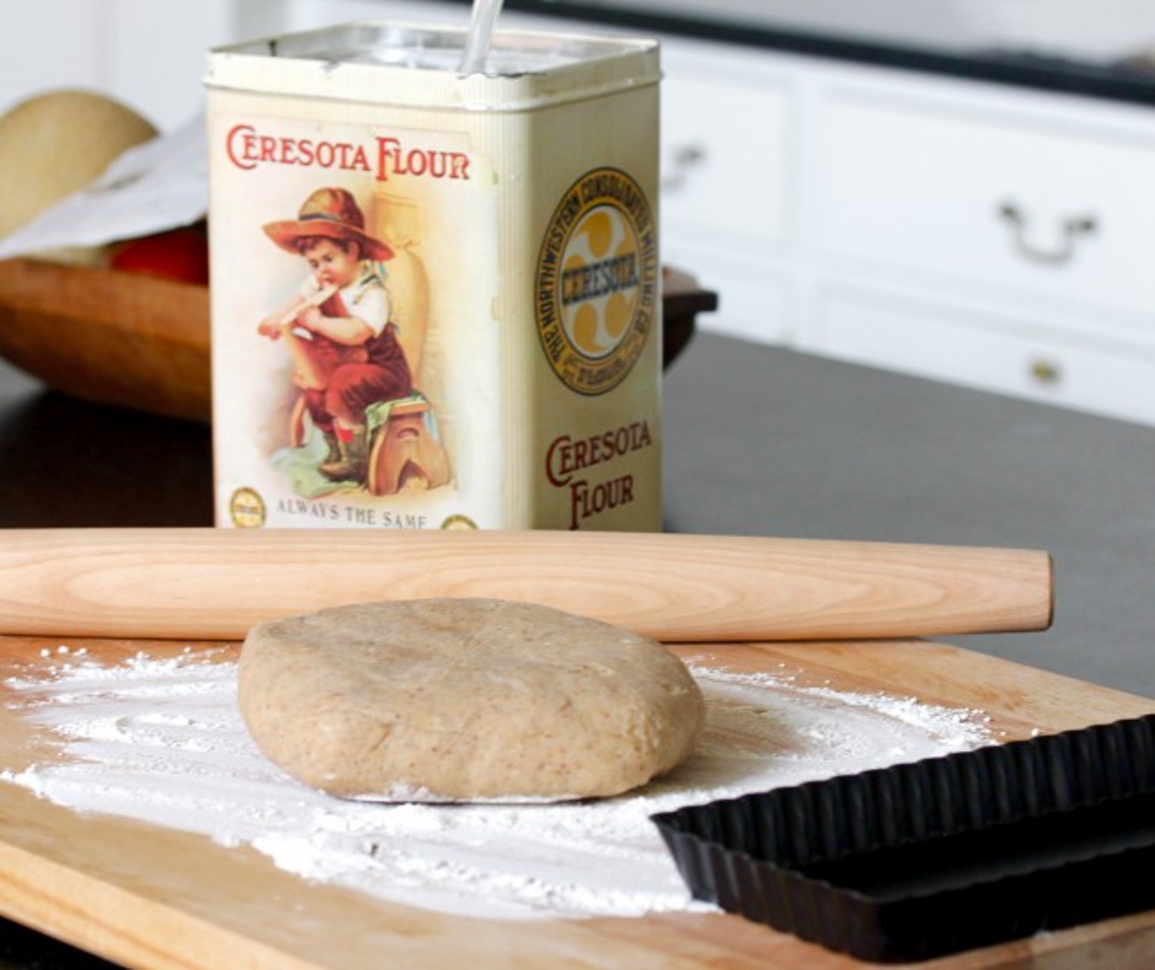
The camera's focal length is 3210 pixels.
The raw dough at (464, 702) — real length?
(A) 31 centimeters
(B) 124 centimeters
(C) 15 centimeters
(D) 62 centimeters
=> C
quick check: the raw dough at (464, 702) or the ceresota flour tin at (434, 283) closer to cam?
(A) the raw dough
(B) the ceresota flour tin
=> A
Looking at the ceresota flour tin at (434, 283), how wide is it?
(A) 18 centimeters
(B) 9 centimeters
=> A
